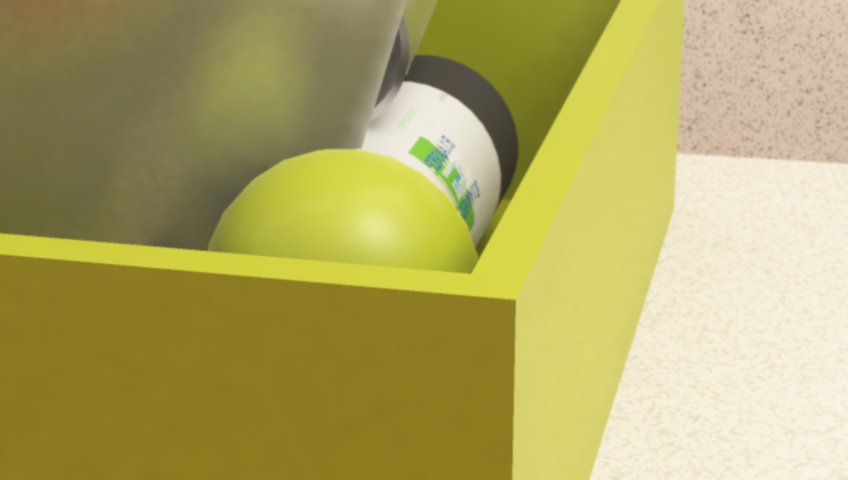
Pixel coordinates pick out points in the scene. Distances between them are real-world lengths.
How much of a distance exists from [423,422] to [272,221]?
0.085 metres

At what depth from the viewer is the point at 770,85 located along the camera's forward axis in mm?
1118

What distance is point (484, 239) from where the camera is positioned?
0.807m

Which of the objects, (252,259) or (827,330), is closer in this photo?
(252,259)

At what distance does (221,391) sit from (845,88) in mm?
714

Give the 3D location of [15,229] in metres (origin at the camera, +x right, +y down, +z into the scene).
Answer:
(-0.116, -0.003, 0.550)

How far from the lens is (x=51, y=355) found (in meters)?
0.476

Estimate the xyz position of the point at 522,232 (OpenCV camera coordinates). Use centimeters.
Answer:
(2.4, -0.2, 48.3)

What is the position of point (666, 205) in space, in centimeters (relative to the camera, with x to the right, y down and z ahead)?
(10.1, -1.4, 81.1)

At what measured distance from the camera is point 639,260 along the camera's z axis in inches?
28.23

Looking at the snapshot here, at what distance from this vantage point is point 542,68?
2.715ft

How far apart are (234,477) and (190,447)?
0.013 metres

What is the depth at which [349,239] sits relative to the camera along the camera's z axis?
51.0cm

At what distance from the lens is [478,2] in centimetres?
82.3

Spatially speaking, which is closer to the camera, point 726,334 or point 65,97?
point 65,97

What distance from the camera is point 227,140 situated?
54.1cm

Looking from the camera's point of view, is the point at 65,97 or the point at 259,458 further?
the point at 65,97

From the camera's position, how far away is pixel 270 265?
0.462 meters

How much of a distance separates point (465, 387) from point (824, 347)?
0.293 meters

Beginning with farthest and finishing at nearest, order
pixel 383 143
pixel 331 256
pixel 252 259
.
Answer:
pixel 383 143
pixel 331 256
pixel 252 259

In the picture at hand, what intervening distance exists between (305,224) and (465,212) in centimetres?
19.2

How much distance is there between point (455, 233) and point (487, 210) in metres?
0.208

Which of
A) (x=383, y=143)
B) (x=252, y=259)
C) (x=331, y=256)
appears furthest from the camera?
(x=383, y=143)
